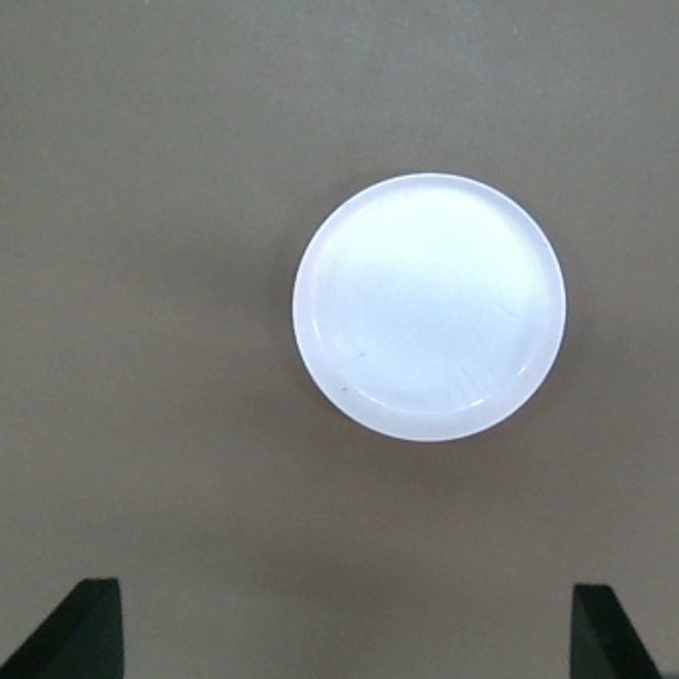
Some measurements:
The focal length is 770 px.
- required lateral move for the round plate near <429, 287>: right
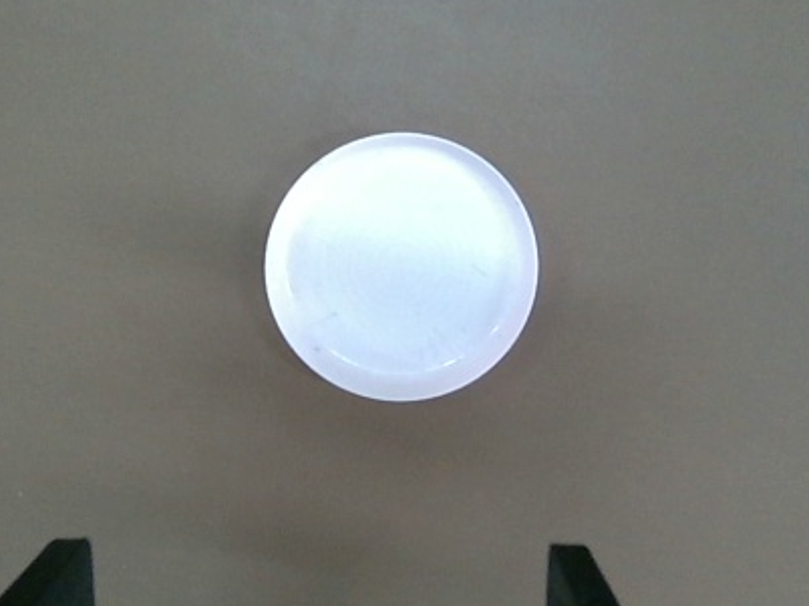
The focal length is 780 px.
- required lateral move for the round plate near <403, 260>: right
